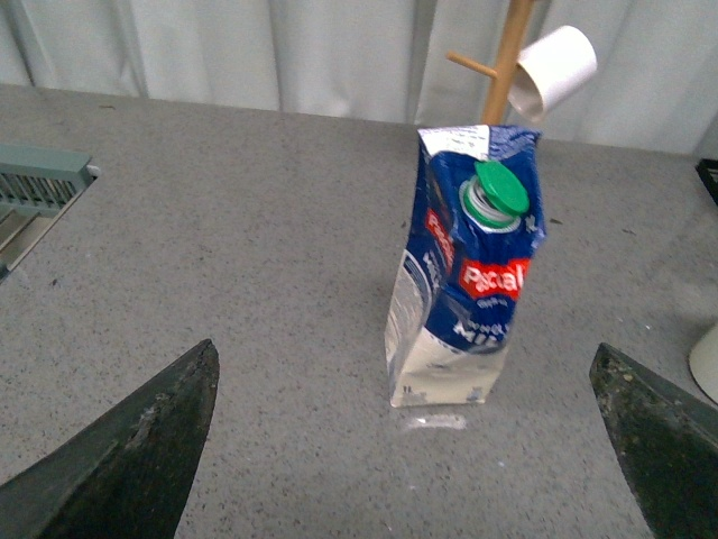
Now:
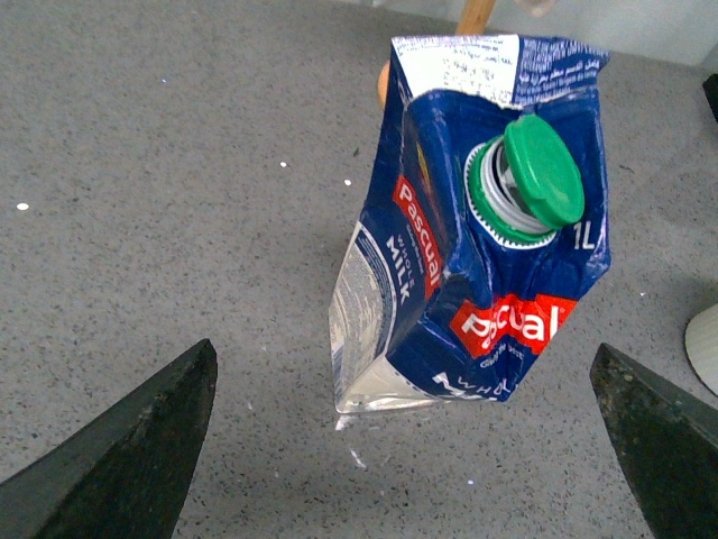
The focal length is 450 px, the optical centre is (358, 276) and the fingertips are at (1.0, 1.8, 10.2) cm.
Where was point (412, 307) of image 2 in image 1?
[439, 289]
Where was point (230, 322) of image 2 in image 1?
[310, 341]
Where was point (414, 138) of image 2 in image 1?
[432, 179]
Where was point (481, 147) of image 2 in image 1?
[468, 180]
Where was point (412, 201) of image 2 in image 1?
[437, 224]
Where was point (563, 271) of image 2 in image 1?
[522, 245]
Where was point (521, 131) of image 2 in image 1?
[485, 167]
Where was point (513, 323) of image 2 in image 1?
[499, 284]
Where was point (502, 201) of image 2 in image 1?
[480, 204]
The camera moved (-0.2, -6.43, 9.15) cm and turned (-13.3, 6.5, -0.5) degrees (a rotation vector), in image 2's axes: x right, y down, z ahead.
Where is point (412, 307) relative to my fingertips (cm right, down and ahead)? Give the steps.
Match in image 1: (439, 289)
Lens distortion: small
Without the rotation = (439, 289) rotated by (13.3, -6.5, 0.5) degrees = (388, 184)
Parallax in y = 184 - 307 = -123 px
Pixels from centre = 184 - 276 = -92 px
Depth = (focal length × move down - pixels from centre × move ahead) / parallax = (450 × (-6.43) - (-92) × 9.15) / (-123) = (-2893.5 - (-841.8)) / (-123) = -2051.7 / (-123) = 16.7 cm
Right of the camera = (x - centre x) × depth / focal length = (412 - 358) × 16.7 / 450 = 2.0 cm
Down from the camera = (y - centre y) × depth / focal length = (307 - 276) × 16.7 / 450 = 1.2 cm
From the fingertips = (right, down, depth) - fingertips = (2.0, 1.2, 16.7) - (1.0, 1.8, 10.2) = (1.0, -0.6, 6.5) cm
Is that point where the fingertips would close? no
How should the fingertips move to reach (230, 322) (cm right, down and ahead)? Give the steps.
Match in image 1: (310, 341)
Lens distortion: small
Without the rotation = (310, 341) rotated by (13.3, -6.5, 0.5) degrees = (258, 235)
Parallax in y = 235 - 322 = -87 px
Pixels from centre = 235 - 276 = -41 px
Depth = (focal length × move down - pixels from centre × move ahead) / parallax = (450 × (-6.43) - (-41) × 9.15) / (-87) = (-2893.5 - (-375.15)) / (-87) = -2518.35 / (-87) = 28.9 cm
Right of the camera = (x - centre x) × depth / focal length = (230 - 358) × 28.9 / 450 = -8.2 cm
Down from the camera = (y - centre y) × depth / focal length = (322 - 276) × 28.9 / 450 = 3.0 cm
From the fingertips = (right, down, depth) - fingertips = (-8.2, 3.0, 28.9) - (1.0, 1.8, 10.2) = (-9.2, 1.2, 18.7) cm
Is that point where the fingertips would close? no
